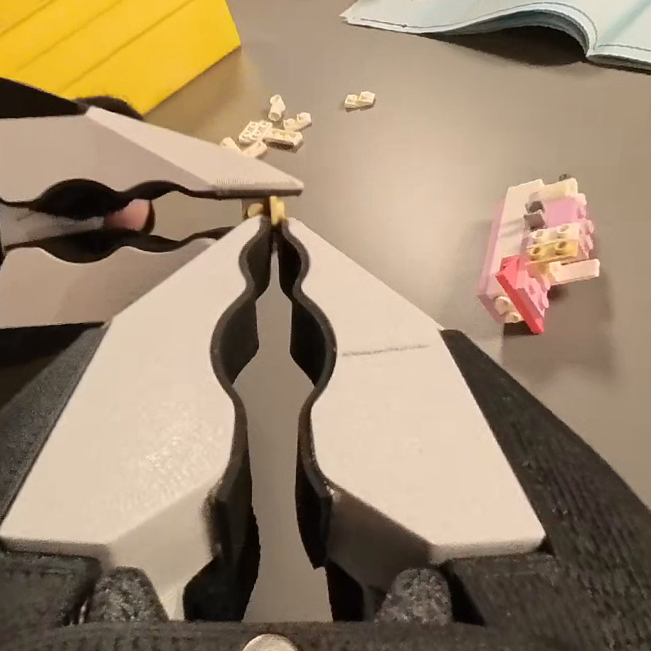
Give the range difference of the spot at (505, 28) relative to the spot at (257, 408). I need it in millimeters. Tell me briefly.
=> 91 millimetres.
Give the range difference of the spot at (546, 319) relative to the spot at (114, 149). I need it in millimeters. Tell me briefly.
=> 61 millimetres.
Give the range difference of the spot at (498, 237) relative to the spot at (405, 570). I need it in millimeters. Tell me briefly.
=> 147 millimetres.
